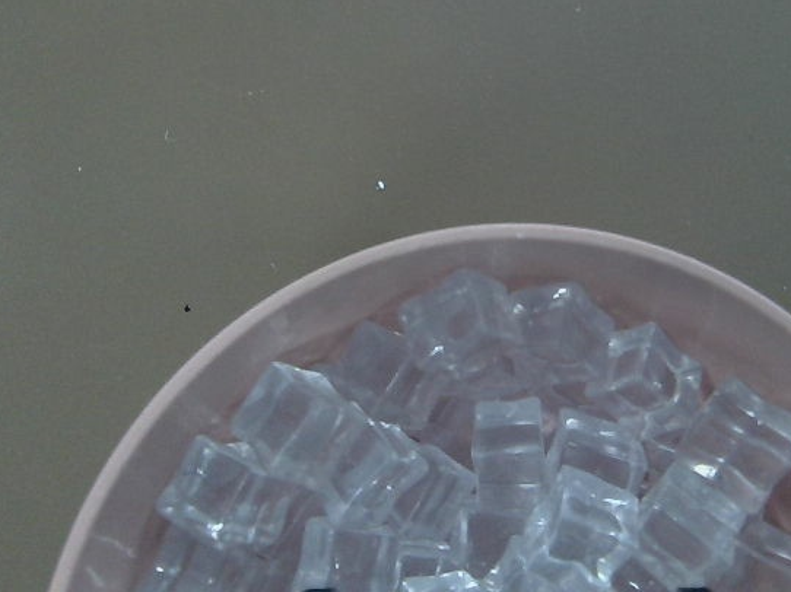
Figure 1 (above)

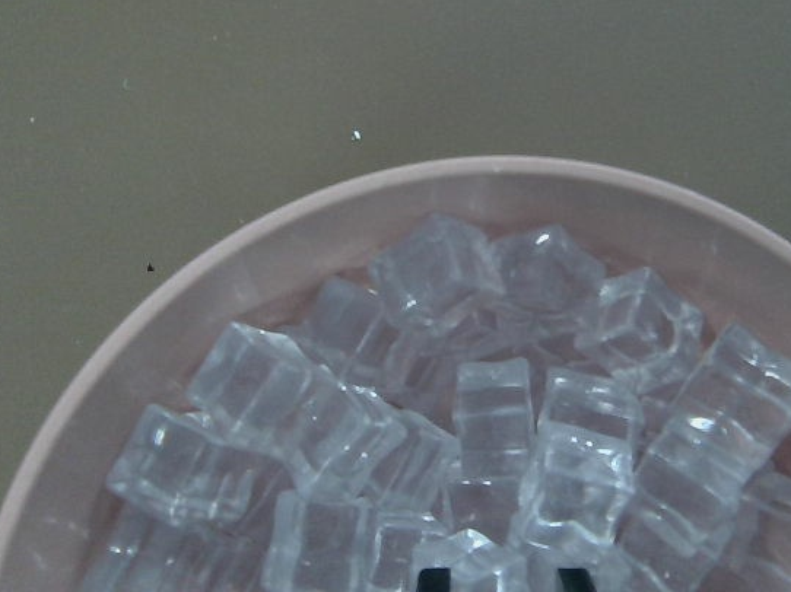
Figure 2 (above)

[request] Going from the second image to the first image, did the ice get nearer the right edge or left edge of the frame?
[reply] Left edge.
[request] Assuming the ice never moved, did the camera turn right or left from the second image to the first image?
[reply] Right.
